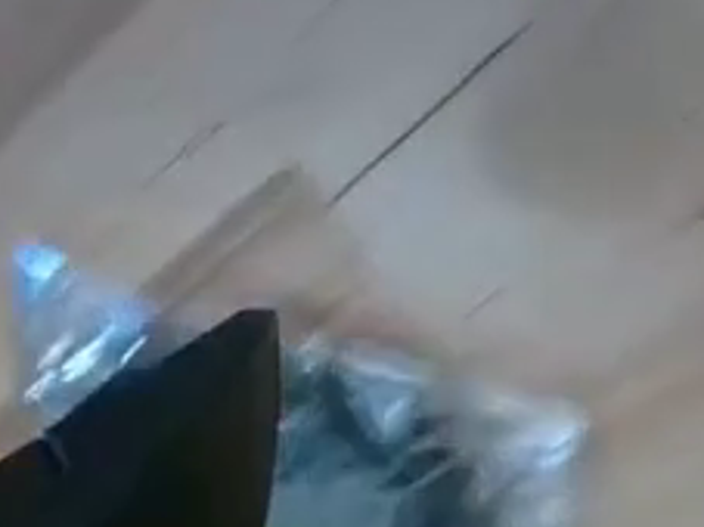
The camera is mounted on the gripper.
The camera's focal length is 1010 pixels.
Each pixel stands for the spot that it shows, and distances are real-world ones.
Question: Calculate the distance from the point at (193, 125) to the point at (410, 413). Reply in plain English.
Answer: The point at (193, 125) and the point at (410, 413) are 54 mm apart.

Question: Please report the distance between the lens and the point at (193, 125). Reply in plain English.
Answer: Seen from the camera, the point at (193, 125) lies at a depth of 152 mm.

Question: distance camera the point at (513, 168)
Reply in plain English.
Answer: Measured from the camera, the point at (513, 168) is 132 mm away.

Question: From the camera's point of view, which is nearer: the point at (60, 153) or the point at (584, 17)? Reply in plain English.
Answer: Comparing the point at (60, 153) and the point at (584, 17), the smaller distance from the camera belongs to the point at (584, 17).

Question: Measure the straight-line distance from the point at (584, 17) to the point at (324, 485). Reply in plain English.
Answer: distance from the point at (584, 17) to the point at (324, 485) is roughly 83 mm

Question: What's the distance to the point at (392, 60) from the camera position? Reply in plain English.
Answer: The point at (392, 60) has a depth from the camera of 134 mm.

